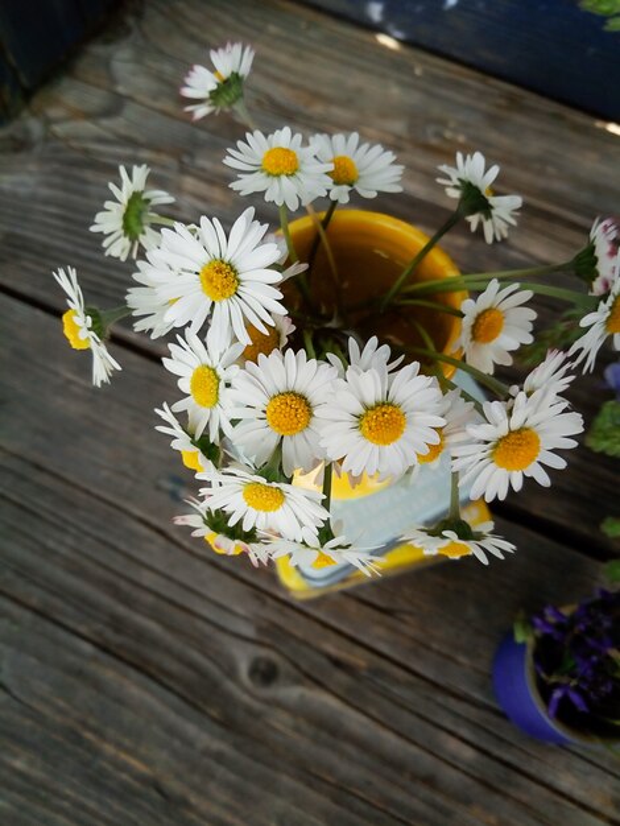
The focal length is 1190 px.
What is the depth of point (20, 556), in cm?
37.3
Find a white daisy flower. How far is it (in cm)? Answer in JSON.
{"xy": [218, 277], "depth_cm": 22.4}
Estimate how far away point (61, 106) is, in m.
0.422
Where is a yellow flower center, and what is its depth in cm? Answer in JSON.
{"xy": [517, 449], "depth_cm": 22.7}
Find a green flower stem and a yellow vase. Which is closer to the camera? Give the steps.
Green flower stem: at (486, 277), depth ~ 24.7 cm
Yellow vase: at (367, 284), depth ~ 28.3 cm
Depths: 24.7 < 28.3
Closer to the camera: green flower stem
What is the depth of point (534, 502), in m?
0.362
